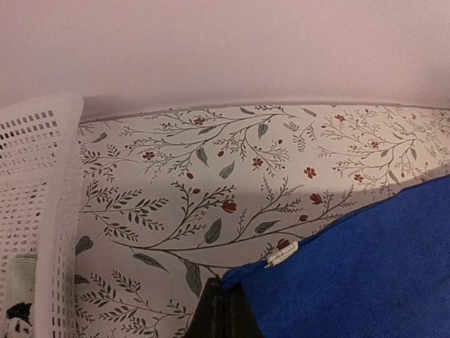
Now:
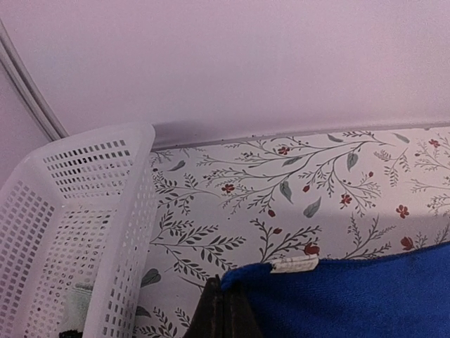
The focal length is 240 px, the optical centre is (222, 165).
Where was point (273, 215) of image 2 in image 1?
[192, 177]
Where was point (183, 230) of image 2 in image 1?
[110, 196]
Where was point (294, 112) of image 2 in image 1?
[210, 87]
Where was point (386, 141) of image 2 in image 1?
[294, 115]
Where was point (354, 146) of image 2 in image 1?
[265, 118]
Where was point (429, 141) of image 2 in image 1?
[335, 116]
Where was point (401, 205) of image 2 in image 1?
[308, 168]
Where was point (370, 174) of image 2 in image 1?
[280, 141]
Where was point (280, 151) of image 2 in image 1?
[196, 122]
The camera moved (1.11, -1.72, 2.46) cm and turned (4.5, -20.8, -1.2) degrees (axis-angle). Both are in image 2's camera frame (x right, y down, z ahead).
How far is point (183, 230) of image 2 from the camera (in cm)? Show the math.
Same point in image 1: (110, 196)
Lens distortion: too large to triangulate
Depth by eye ≈ 27.0 cm
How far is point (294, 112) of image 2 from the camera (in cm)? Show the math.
Same point in image 1: (210, 87)
Lens distortion: small
With the camera's turn undone = (210, 87) rotated by (-4.5, 20.8, 1.2) degrees = (301, 105)
Parallax in x = 301 − 294 = 7 px, too small to triangulate
Depth by eye ≈ 33.4 cm
